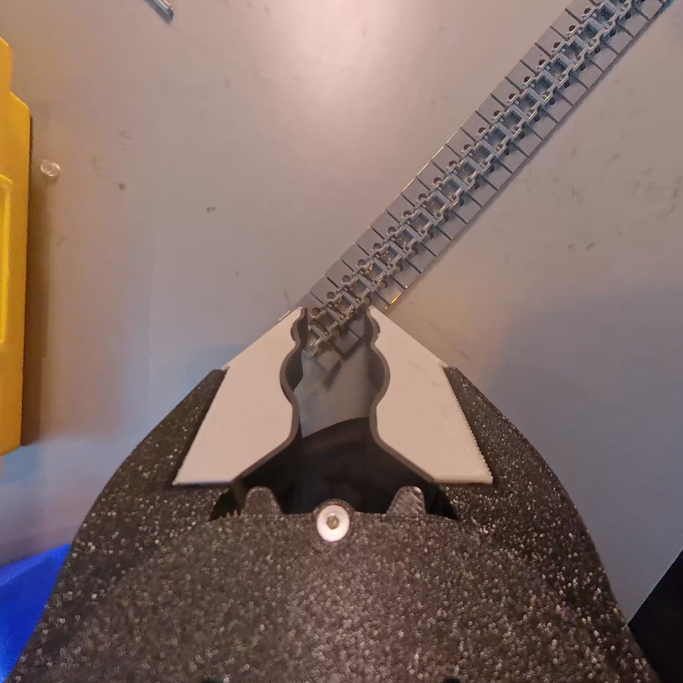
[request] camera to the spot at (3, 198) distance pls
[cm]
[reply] About 12.9 cm
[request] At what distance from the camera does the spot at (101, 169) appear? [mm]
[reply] About 158 mm
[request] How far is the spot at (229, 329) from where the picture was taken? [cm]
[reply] About 15.8 cm
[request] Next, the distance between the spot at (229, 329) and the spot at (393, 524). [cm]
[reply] About 13.4 cm
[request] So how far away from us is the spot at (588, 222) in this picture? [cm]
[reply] About 15.7 cm
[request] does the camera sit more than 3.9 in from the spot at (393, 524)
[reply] No
